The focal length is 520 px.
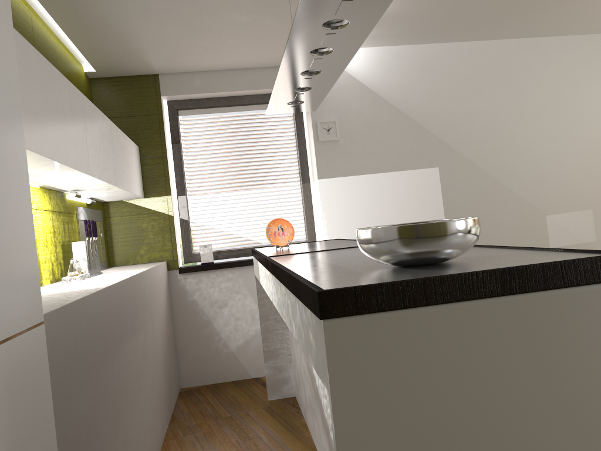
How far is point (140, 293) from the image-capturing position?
3.03m

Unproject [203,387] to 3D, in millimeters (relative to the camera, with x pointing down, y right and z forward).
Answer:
(1358, -813, 4354)

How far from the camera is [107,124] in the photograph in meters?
3.23

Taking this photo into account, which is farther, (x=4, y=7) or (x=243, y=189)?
(x=243, y=189)

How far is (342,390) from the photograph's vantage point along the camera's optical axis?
97cm

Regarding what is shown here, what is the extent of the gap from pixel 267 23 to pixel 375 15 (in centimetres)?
188

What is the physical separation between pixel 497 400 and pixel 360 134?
3706 mm

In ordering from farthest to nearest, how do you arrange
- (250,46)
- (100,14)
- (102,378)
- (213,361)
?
(213,361)
(250,46)
(100,14)
(102,378)

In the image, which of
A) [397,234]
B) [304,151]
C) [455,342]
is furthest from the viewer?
[304,151]

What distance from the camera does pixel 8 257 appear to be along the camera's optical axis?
128 centimetres

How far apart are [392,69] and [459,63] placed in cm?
63

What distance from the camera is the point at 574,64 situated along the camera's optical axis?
482cm

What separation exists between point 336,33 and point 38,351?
59.1 inches

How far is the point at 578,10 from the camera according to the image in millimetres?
4207

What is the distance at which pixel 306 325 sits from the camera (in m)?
1.20

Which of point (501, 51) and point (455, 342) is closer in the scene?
point (455, 342)

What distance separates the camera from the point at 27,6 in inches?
118

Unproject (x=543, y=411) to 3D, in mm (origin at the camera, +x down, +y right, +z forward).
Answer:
(366, 477, 1022)

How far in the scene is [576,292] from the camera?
40.8 inches

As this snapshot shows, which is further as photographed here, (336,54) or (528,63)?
(528,63)

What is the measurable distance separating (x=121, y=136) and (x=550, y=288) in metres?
3.23

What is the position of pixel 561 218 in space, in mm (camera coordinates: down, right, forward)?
(-67, 2401, 4778)

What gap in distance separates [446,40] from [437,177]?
1.21 meters
